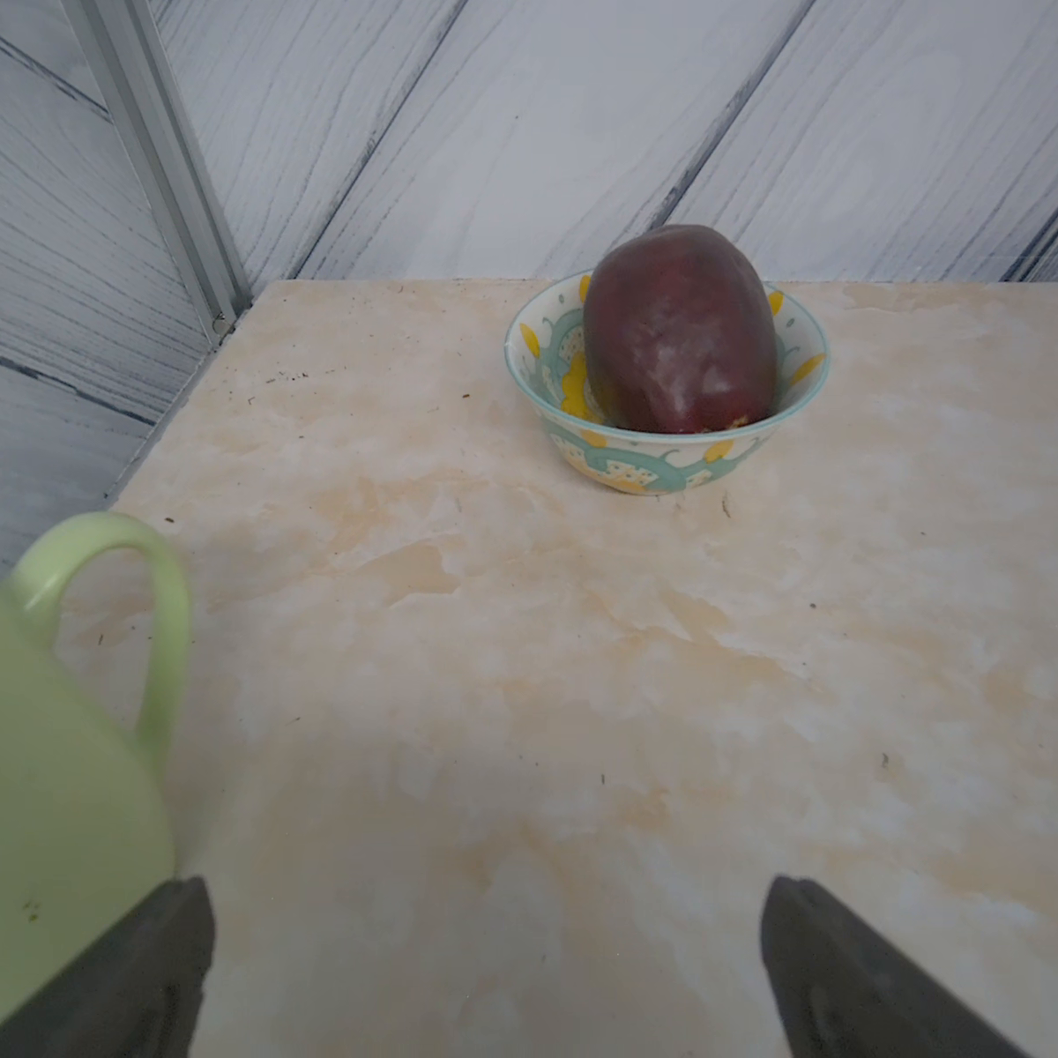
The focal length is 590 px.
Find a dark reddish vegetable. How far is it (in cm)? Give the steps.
Pixel: (680, 336)
Edge pixels: (674, 227), (685, 433)
Apparent size = √((685 − 674)² + (433 − 227)²) = 206 px
Real size ≈ 7.4 cm
Depth = focal length × real size ÷ apparent size = 590 × 7.4 ÷ 206 = 21.2 cm
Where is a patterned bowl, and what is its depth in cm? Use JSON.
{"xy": [644, 465], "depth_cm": 21.4}
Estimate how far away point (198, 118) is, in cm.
35.9
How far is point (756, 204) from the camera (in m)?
0.335
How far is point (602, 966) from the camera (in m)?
0.150
